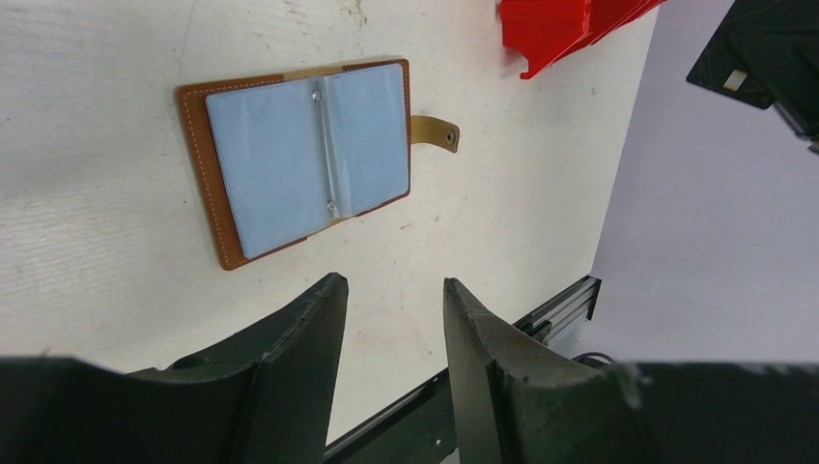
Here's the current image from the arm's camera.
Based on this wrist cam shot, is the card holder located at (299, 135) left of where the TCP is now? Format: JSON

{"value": true}

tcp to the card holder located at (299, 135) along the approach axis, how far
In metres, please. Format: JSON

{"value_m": 0.126}

